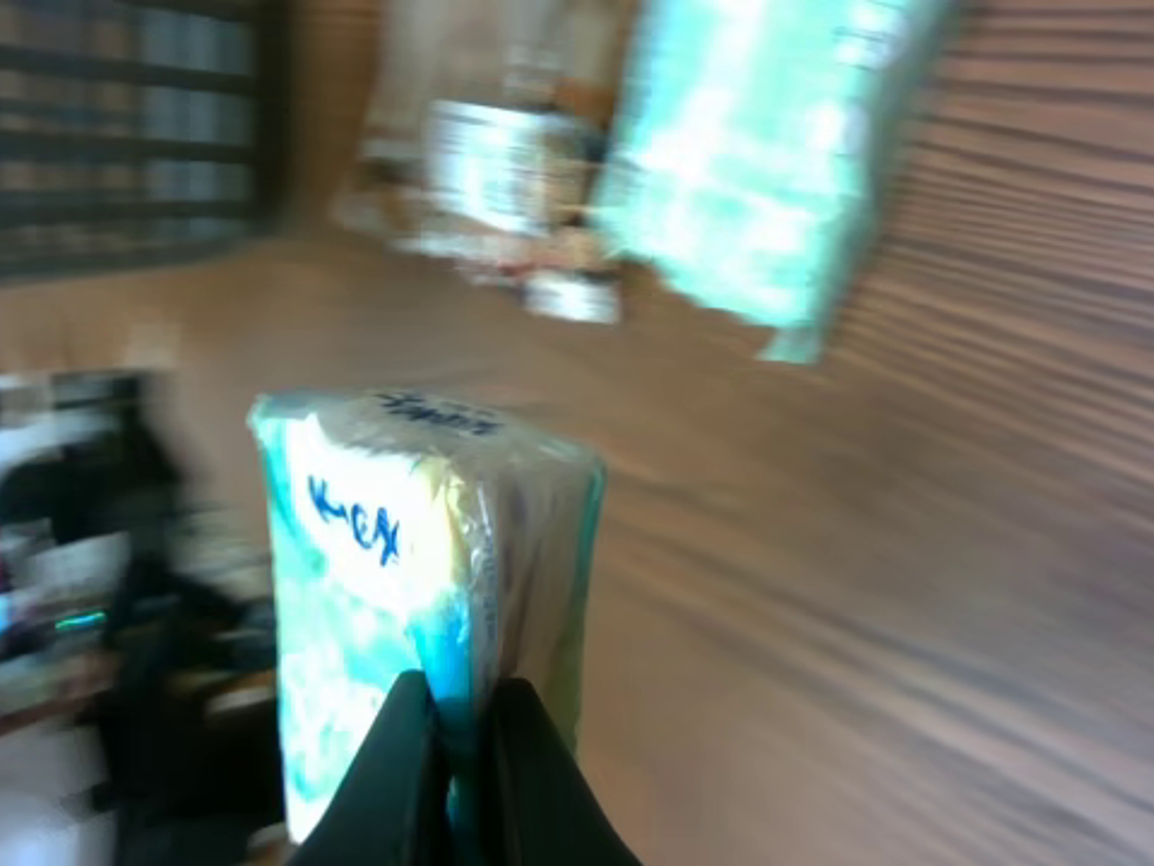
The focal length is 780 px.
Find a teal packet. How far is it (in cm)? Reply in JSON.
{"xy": [772, 85], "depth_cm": 18.3}
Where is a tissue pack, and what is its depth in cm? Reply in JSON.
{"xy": [431, 496], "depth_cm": 8.1}
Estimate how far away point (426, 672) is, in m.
0.084
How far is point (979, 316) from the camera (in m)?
0.175
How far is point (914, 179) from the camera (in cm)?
18.3
